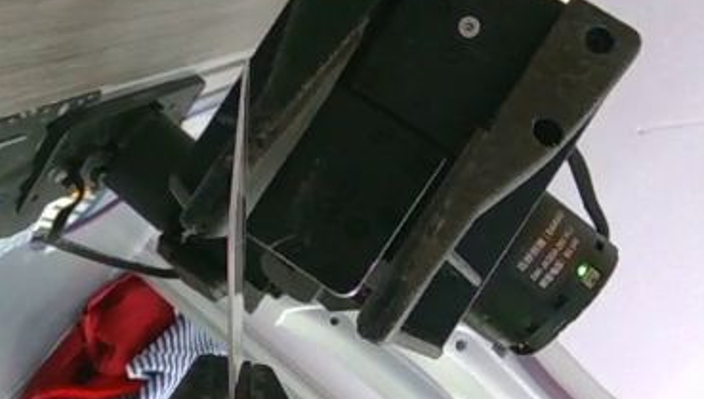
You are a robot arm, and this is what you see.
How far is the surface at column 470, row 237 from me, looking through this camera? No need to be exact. 22 centimeters
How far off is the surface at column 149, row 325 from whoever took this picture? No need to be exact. 89 centimeters
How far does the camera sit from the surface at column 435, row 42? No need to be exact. 23 centimeters
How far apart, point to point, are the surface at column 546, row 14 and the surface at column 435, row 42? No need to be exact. 3 centimeters
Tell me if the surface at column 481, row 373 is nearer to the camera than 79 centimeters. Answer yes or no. yes
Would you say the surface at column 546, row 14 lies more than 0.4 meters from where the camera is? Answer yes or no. no
